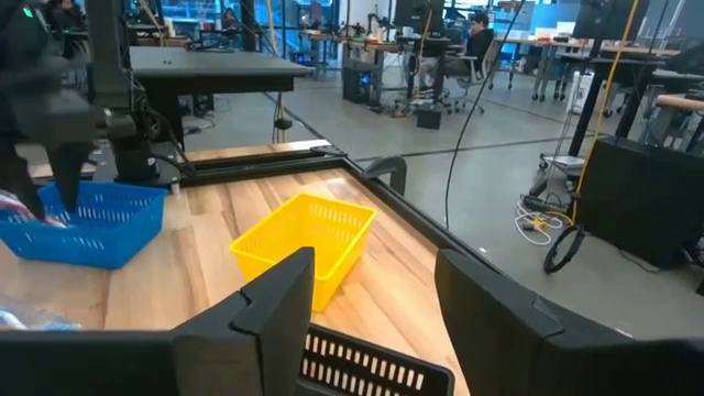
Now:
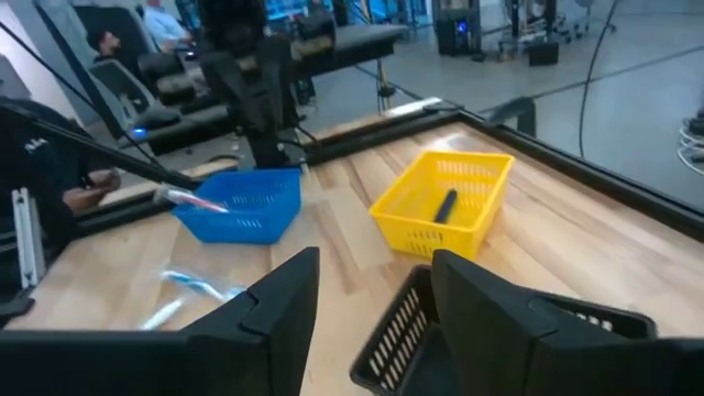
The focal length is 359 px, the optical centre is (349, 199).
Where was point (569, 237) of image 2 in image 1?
[412, 290]
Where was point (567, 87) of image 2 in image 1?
[441, 151]
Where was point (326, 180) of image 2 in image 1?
[196, 205]
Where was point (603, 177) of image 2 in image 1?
[446, 239]
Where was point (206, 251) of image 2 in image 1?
[24, 270]
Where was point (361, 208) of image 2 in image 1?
[227, 240]
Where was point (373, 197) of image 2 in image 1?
[242, 230]
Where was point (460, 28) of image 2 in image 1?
[364, 79]
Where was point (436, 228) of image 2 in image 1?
hidden
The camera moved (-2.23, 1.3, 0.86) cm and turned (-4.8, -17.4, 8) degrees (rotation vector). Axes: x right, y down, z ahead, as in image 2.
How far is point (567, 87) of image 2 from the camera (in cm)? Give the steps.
Same point in image 1: (441, 151)
Lens distortion: small
Corrected for the turn = (441, 151) rotated by (4.8, 17.4, -8) degrees = (562, 88)
Shift in x = 562 - 567 = -5 px, too small to triangulate
Estimated depth: about 292.5 cm
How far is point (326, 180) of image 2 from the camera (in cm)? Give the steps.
Same point in image 1: (196, 205)
Lens distortion: small
Corrected for the turn = (196, 205) rotated by (4.8, 17.4, -8) degrees = (313, 188)
Shift in x = 313 - 326 = -13 px
Pixels from centre = 313 - 349 = -36 px
Depth = (focal length * move right - pixels from centre * move ahead) / shift = (359 * (-2.23) - (-36) * 0.86) / (-13) = (-800.57 - (-30.96)) / (-13) = -769.61 / (-13) = 59.2 cm
